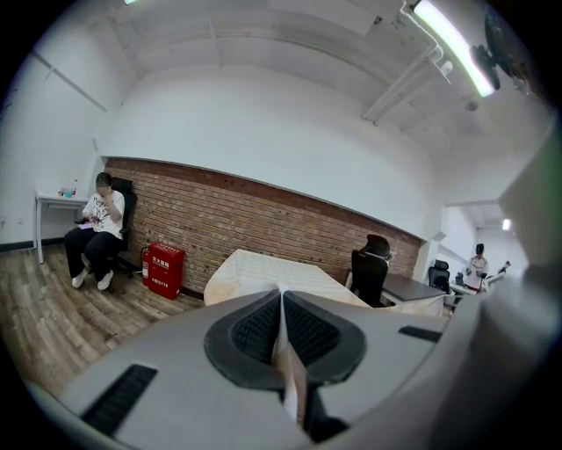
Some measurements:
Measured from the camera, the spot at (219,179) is 1.34 m away.
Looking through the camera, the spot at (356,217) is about 1.55 m away.
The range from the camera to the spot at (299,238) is 1.46 m.
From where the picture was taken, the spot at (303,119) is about 1.30 m away.
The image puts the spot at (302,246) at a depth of 1.47 m.
